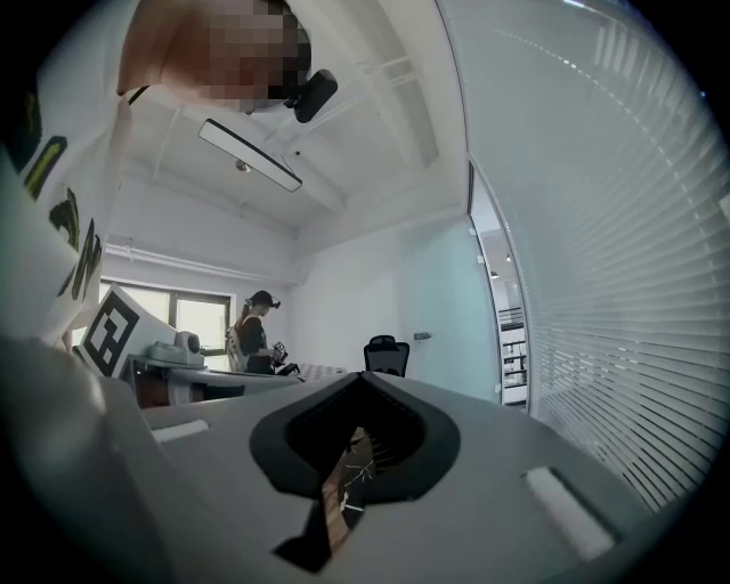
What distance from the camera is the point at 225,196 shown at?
2.165 m

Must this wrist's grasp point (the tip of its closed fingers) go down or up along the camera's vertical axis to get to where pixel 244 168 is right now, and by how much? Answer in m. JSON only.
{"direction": "up", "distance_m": 1.396}

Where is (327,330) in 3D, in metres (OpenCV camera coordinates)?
(-0.579, 0.659, 2.620)

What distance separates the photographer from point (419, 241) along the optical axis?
2.128 metres

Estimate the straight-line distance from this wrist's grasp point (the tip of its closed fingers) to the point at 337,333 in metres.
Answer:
2.543

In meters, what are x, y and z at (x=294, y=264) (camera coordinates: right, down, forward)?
(-1.387, -0.481, 3.250)

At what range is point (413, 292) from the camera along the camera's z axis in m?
2.075

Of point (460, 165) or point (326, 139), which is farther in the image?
point (326, 139)

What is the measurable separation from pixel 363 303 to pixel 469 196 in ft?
6.065

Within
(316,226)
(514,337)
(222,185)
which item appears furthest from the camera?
(316,226)

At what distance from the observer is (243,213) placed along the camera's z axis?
8.027 feet

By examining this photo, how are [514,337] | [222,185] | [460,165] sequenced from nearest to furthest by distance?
[460,165] → [514,337] → [222,185]

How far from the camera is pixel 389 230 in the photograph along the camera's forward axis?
7.751ft

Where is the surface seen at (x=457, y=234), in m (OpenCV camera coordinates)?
(1.139, -0.660, 1.905)

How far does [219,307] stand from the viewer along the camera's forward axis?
90.31 inches

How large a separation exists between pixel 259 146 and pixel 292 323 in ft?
9.163

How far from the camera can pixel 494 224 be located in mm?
1879

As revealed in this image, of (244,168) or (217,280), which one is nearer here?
(244,168)

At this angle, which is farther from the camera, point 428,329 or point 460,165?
point 428,329

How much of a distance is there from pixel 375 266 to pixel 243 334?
1771mm

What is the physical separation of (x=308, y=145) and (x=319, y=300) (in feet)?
7.659

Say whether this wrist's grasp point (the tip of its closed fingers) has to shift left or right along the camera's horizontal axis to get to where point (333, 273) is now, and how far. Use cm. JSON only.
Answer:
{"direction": "left", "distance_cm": 49.6}

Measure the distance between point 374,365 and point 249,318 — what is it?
136.6 cm

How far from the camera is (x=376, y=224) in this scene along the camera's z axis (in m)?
2.490

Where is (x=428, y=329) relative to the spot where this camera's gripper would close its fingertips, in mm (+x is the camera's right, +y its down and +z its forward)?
(754, 428, 1820)

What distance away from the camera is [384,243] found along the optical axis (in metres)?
2.359

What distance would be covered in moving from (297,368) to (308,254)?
210.1cm
